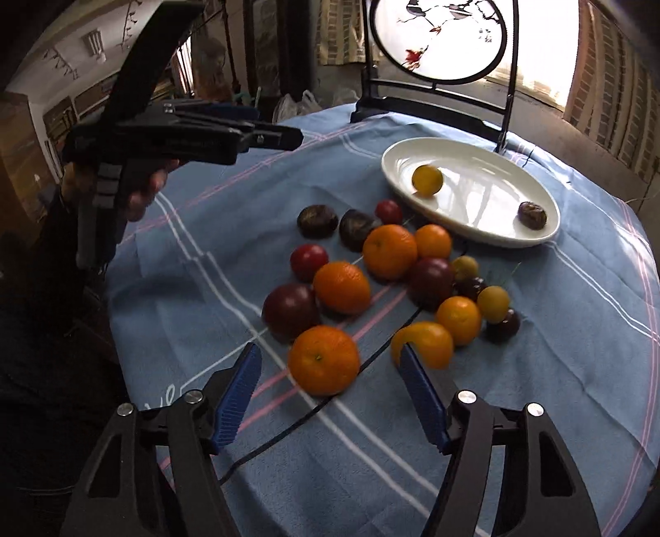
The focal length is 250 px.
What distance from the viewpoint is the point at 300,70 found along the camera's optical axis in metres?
1.200

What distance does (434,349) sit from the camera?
13.9 cm

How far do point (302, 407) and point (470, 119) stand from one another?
58.0cm

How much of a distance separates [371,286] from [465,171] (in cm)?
27.7

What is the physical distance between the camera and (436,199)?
28.1cm

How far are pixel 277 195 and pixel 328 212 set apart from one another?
0.097 m

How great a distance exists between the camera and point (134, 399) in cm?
14.1

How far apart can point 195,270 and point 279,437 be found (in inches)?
6.66

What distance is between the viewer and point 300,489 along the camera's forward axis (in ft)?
0.364

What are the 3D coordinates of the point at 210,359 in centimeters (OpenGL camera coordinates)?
(-9.0, -5.9, -16.8)

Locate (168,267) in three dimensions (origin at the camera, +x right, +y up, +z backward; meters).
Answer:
(-0.172, 0.015, -0.228)

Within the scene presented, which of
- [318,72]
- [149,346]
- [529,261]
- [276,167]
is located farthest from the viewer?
[318,72]

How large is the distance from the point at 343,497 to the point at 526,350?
0.170 metres

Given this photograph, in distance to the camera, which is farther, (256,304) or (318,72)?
(318,72)

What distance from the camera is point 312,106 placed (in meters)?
1.156

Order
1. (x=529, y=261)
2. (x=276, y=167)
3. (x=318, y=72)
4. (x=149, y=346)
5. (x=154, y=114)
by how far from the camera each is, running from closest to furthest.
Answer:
(x=154, y=114) → (x=149, y=346) → (x=529, y=261) → (x=276, y=167) → (x=318, y=72)

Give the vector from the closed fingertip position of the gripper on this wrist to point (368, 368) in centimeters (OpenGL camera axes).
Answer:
(2.4, -2.3, -3.6)

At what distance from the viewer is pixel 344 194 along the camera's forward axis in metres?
0.299

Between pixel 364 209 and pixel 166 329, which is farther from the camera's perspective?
pixel 364 209

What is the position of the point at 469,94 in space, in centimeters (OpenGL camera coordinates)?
(63.4, 85.9, -80.1)

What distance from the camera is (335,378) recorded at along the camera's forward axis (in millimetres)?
139

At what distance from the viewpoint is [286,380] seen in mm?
161

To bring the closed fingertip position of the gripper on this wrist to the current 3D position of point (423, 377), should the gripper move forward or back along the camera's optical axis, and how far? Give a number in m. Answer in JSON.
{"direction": "back", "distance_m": 0.043}

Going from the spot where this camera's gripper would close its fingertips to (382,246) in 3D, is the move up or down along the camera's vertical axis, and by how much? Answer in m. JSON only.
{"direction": "up", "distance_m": 0.064}

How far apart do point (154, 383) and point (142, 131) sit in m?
0.174

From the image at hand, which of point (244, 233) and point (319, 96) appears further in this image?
point (319, 96)

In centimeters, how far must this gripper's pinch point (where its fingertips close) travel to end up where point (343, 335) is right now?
2.5
